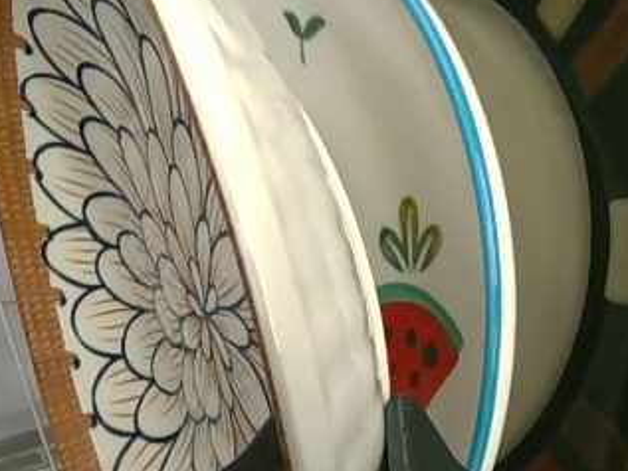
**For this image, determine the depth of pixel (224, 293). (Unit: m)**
0.201 m

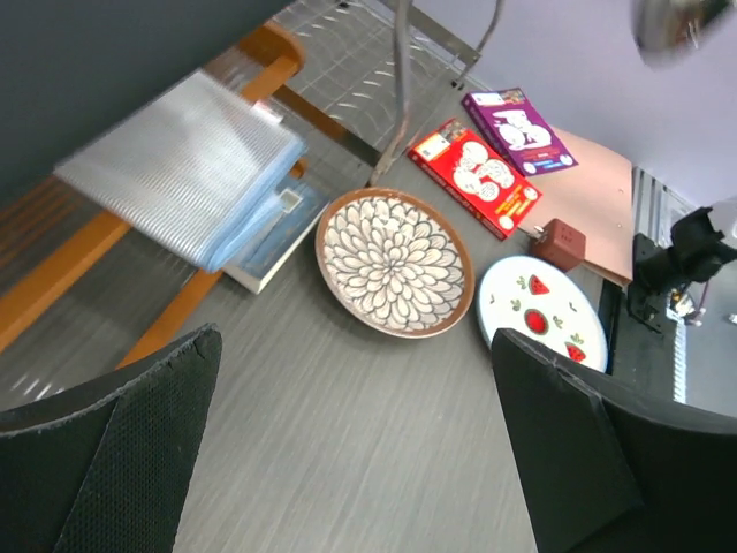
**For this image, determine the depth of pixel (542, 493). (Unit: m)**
0.110 m

